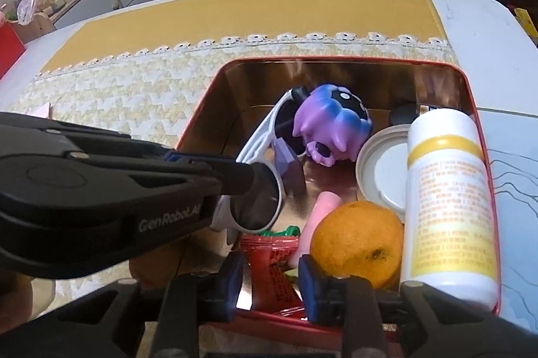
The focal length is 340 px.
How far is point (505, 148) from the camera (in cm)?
22.5
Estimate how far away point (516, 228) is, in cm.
18.8
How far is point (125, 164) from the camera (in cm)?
11.0
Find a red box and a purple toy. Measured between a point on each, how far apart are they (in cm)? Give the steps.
Red box: pixel (2, 49), depth ≈ 59.0 cm
Purple toy: pixel (334, 123), depth ≈ 20.1 cm
Offset across the image ≈ 78.0 cm
Depth offset = 59.0 − 20.1 = 38.9 cm
Distance = √(offset across the image² + depth offset²) = √(78.0² + 38.9²) = 87.2 cm
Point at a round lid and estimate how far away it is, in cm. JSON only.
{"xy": [381, 166], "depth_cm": 20.4}
